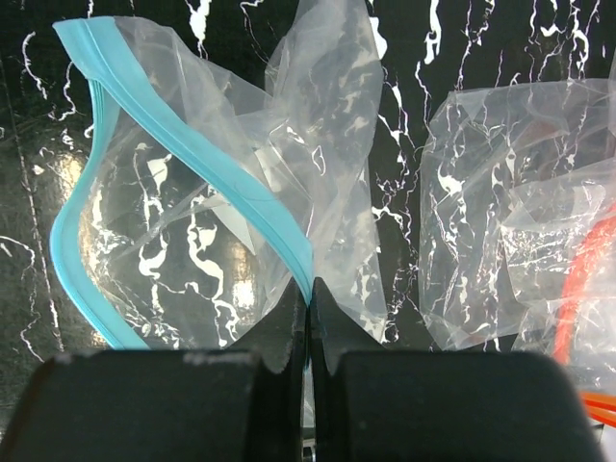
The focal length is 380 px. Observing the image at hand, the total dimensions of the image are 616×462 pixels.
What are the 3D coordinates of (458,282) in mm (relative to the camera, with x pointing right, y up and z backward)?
(143, -46, -366)

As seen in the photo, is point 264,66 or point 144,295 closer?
point 264,66

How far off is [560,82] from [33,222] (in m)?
0.45

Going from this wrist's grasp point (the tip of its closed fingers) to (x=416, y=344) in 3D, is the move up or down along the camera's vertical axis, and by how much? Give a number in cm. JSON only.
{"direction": "down", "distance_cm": 9.0}

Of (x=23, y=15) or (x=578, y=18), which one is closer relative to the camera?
(x=23, y=15)

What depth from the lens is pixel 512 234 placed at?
35.4 cm

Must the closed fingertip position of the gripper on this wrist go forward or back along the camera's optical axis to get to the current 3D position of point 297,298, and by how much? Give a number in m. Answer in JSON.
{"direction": "back", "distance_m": 0.033}

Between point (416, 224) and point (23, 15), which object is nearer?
point (23, 15)

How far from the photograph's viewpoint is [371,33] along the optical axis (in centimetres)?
28.3

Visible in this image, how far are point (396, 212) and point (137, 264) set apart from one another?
219 mm

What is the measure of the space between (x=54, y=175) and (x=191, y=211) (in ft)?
0.32

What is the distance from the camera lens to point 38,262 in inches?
10.97

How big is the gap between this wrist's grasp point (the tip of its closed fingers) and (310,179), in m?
0.16

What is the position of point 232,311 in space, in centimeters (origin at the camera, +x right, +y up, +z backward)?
(-6.8, -6.6, -32.4)

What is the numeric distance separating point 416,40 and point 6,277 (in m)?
0.36

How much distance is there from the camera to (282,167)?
0.29 meters

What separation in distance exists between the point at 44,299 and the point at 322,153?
24.4 cm

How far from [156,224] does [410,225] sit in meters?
0.21

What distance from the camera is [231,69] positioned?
27.1 cm

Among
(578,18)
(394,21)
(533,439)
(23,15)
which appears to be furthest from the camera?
(578,18)

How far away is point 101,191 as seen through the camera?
0.891 ft

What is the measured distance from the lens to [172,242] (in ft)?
0.97

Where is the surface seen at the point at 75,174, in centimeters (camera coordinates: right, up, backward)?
(-17.0, 4.3, -26.8)

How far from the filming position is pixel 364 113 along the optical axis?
0.980 ft

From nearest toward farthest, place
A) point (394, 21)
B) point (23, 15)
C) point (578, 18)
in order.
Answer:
1. point (23, 15)
2. point (394, 21)
3. point (578, 18)

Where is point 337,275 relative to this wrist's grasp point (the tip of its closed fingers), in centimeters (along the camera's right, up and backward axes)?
(2.4, -1.6, -18.2)

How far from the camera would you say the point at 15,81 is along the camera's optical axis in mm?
245
